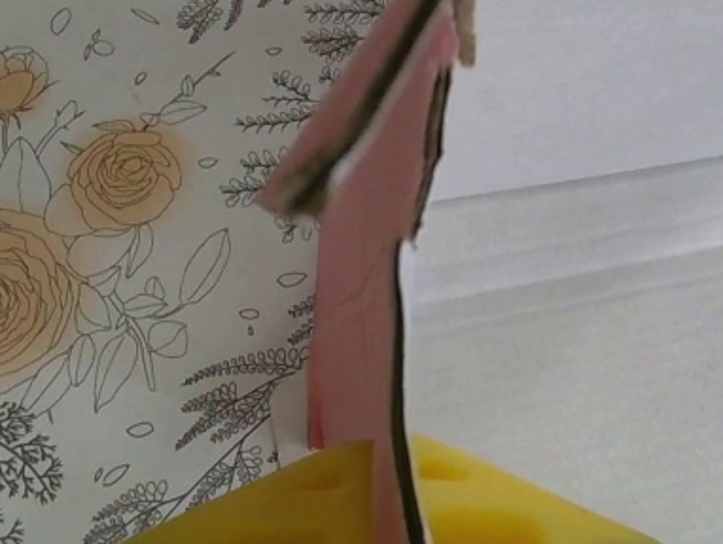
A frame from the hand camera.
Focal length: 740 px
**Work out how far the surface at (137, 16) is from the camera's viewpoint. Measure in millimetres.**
roughly 194mm

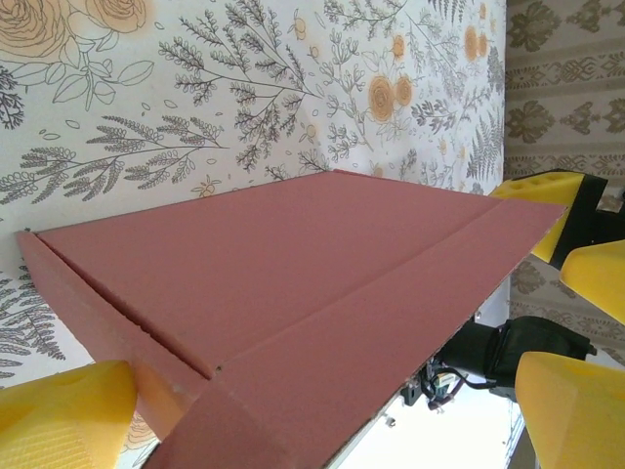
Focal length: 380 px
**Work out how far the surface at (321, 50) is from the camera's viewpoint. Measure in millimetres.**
roughly 273mm

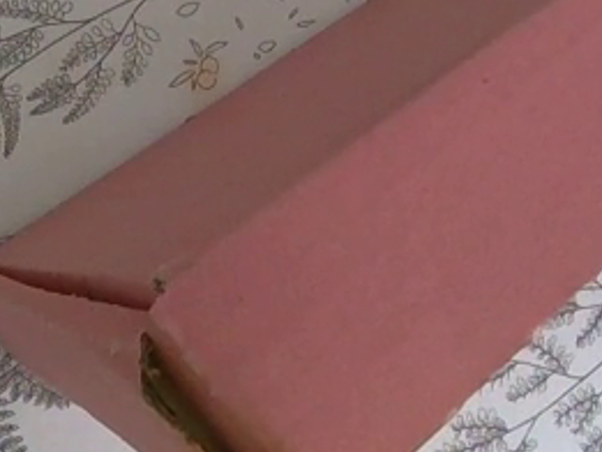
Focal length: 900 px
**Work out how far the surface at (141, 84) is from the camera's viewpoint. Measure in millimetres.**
roughly 224mm

